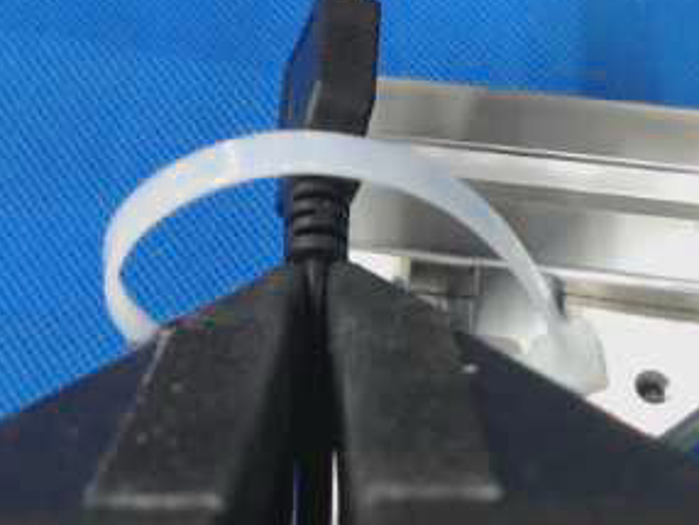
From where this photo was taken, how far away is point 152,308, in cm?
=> 21.2
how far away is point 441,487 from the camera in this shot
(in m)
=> 0.096
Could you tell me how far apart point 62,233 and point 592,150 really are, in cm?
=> 7.3
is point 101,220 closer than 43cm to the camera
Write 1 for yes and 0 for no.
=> 1
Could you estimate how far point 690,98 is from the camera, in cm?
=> 22.7
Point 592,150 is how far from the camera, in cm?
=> 19.0
